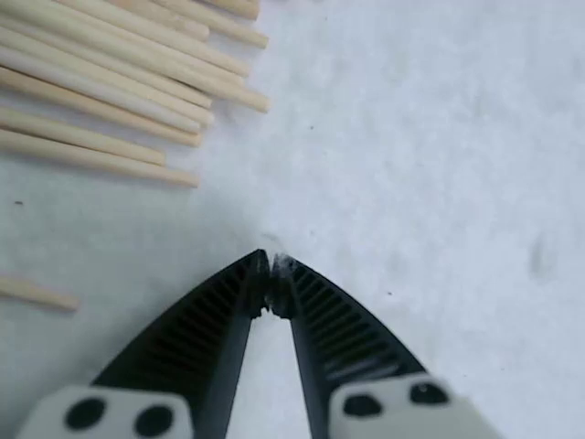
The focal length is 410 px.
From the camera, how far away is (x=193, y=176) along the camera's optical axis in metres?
0.138

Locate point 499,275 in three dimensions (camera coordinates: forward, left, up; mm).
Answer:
(161, -77, -22)

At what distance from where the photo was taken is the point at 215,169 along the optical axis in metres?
0.142

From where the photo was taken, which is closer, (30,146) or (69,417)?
(69,417)

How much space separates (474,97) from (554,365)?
0.110 meters

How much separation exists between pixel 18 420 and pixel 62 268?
48 mm

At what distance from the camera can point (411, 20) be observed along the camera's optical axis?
0.159 metres

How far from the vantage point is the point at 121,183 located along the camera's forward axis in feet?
0.445

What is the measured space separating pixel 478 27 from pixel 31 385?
204 millimetres

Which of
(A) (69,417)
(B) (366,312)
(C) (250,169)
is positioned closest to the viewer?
(A) (69,417)

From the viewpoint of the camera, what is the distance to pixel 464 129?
0.530 feet

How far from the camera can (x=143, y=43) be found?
133 mm

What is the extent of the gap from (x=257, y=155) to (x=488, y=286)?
0.101 meters

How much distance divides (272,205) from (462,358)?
0.091 metres

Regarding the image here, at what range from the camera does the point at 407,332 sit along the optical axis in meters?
0.152

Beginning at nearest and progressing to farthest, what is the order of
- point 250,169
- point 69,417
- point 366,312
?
point 69,417 < point 366,312 < point 250,169

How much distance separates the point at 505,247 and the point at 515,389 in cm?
5.4

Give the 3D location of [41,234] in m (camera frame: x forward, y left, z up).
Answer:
(0.130, 0.082, -0.005)

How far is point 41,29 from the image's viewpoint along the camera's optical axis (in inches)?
5.01

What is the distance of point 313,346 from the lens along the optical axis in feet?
0.306

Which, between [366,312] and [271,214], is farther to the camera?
[271,214]

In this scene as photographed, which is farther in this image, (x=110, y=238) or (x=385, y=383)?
(x=110, y=238)

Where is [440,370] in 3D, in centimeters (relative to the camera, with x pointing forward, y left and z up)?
(15.3, -5.1, -5.6)
